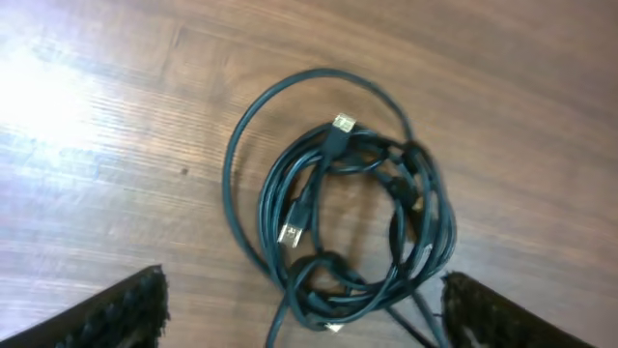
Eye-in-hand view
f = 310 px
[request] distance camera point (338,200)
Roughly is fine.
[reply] Close to 0.24 metres.
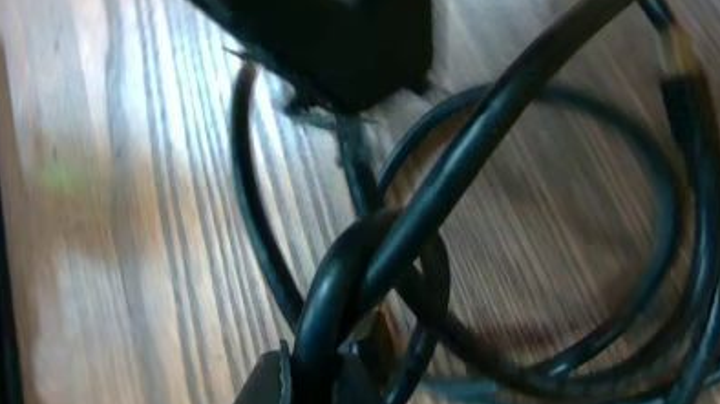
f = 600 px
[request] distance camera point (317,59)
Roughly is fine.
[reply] Close to 0.08 metres.
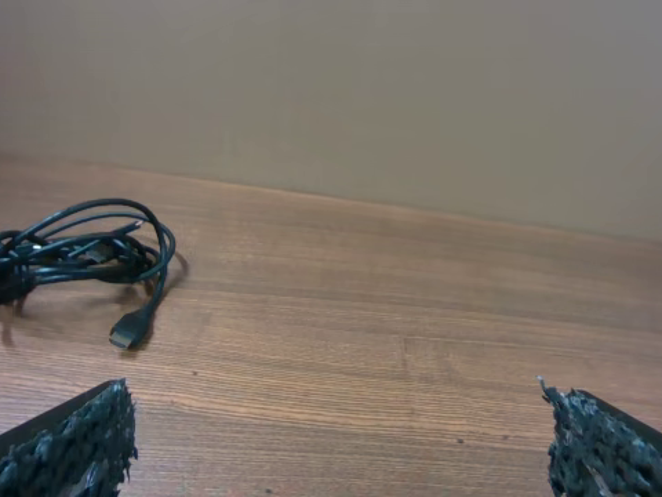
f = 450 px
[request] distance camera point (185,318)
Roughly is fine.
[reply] Close to 0.37 metres.
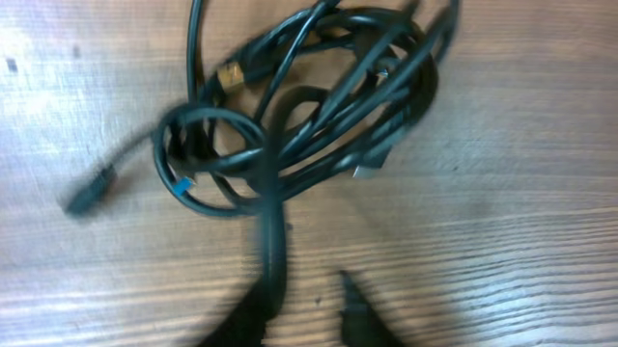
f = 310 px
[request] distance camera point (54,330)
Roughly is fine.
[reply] Close to 0.20 metres.
